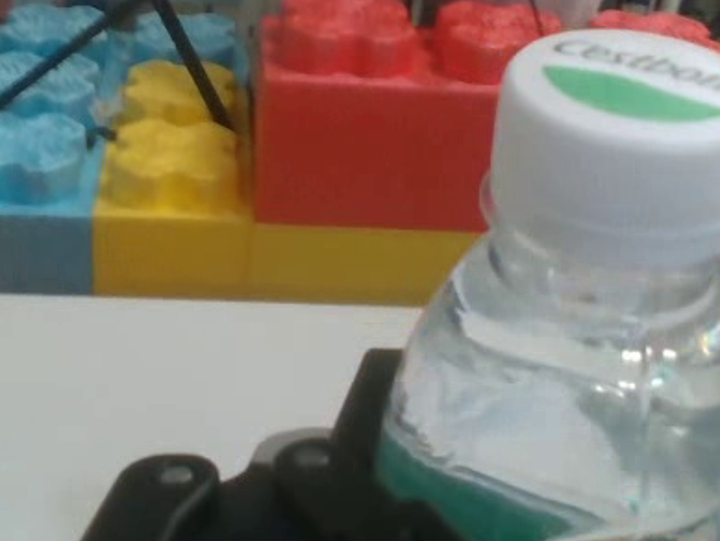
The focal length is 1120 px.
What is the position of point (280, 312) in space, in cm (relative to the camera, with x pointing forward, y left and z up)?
(77.3, 5.5, -2.9)

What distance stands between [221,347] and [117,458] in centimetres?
11.8

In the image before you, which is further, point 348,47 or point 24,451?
point 348,47

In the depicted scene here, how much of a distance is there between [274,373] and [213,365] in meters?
0.039

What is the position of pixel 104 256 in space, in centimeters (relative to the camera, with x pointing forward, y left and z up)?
(104.0, 23.8, 1.3)

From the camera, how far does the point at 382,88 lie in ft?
3.224

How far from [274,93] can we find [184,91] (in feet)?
0.755

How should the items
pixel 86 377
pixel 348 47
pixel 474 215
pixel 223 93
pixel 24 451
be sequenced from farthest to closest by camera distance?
pixel 223 93, pixel 474 215, pixel 348 47, pixel 86 377, pixel 24 451

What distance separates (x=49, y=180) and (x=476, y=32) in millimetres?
414

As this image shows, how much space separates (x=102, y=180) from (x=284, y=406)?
0.461 meters

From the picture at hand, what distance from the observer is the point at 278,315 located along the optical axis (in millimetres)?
769

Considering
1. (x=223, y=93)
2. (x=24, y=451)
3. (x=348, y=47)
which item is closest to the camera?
(x=24, y=451)

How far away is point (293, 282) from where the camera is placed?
1.085 metres

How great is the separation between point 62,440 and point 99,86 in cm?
64.9

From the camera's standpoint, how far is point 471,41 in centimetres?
99.7

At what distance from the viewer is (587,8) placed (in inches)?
45.12

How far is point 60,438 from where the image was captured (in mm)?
650

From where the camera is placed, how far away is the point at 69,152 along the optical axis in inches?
41.14

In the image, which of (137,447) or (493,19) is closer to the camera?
(137,447)

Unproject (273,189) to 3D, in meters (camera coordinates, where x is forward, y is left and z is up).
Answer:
(1.027, 0.080, 0.074)

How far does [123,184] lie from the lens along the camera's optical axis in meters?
1.038

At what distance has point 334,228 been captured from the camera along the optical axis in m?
1.058

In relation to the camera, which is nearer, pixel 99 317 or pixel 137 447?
pixel 137 447
